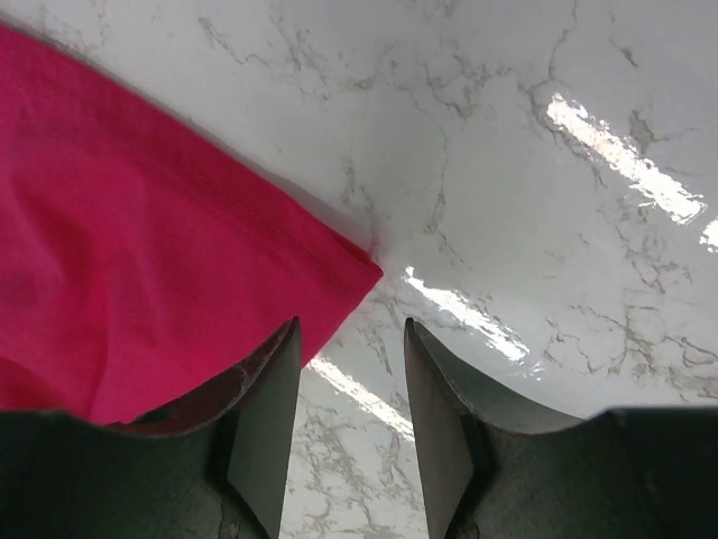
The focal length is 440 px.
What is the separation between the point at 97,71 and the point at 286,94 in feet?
0.27

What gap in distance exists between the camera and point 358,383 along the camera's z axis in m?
0.20

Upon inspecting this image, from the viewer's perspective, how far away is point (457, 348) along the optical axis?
0.574 feet

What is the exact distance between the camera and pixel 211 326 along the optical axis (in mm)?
195

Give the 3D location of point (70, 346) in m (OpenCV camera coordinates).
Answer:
(-0.146, 0.038, 0.220)

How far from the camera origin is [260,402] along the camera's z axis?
8.8 cm

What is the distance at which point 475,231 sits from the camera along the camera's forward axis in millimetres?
155

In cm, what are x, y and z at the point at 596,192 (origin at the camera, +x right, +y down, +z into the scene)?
(7.6, -2.5, 13.9)

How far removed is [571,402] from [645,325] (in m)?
0.04

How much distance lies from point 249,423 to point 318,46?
0.12 metres

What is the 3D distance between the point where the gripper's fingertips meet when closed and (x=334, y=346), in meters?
0.04

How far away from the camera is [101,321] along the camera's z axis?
0.21m

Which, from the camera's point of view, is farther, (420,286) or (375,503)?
(375,503)

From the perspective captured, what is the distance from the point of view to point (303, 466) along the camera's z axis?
227 mm

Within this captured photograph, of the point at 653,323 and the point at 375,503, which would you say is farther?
the point at 375,503

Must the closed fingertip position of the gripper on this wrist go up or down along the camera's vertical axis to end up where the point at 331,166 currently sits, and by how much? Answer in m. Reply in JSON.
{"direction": "up", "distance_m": 0.058}

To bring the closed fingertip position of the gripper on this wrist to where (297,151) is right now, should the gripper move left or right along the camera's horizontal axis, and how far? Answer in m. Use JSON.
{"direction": "left", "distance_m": 0.020}

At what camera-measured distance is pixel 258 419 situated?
8.6 centimetres

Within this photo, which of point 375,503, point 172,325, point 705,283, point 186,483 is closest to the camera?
point 186,483

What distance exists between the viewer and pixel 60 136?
17.5cm

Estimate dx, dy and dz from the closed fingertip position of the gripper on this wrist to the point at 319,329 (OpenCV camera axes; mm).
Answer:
(-14, 4, 33)

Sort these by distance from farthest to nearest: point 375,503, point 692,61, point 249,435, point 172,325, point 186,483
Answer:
point 375,503, point 172,325, point 692,61, point 249,435, point 186,483

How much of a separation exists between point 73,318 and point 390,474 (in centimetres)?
17.3

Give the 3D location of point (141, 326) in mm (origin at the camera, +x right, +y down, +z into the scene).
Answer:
(-98, 25, 199)

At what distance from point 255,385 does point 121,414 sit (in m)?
0.18

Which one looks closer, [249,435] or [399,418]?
[249,435]

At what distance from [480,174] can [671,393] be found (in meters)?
0.11
